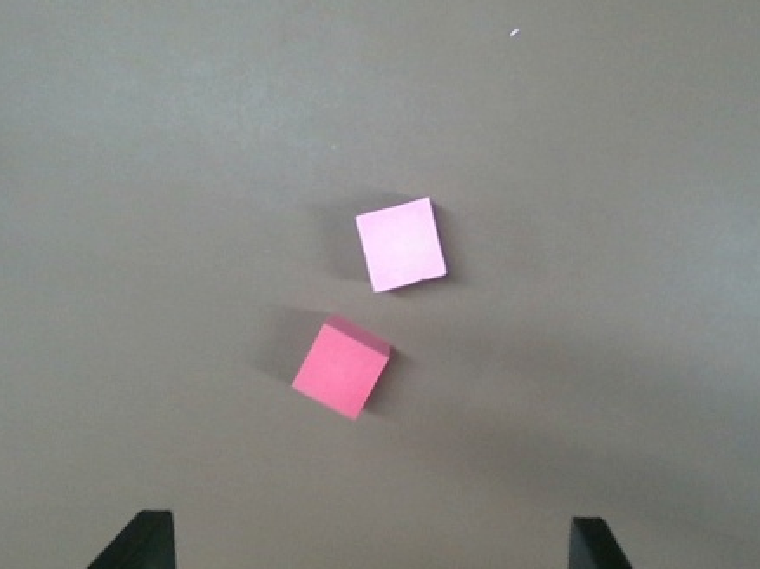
Are you pointing at the pink block seen at (342, 368) closely enough that the miss is under 30 mm?
Answer: No
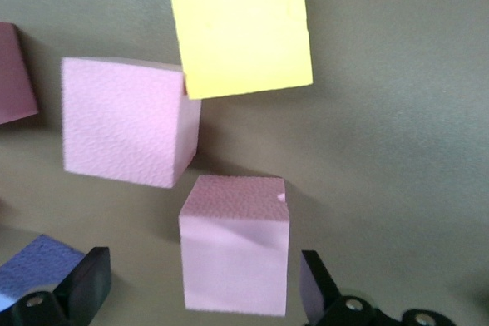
Are you pointing at the pink block seen at (234, 218) closely enough that the miss is under 50 mm?
Answer: Yes
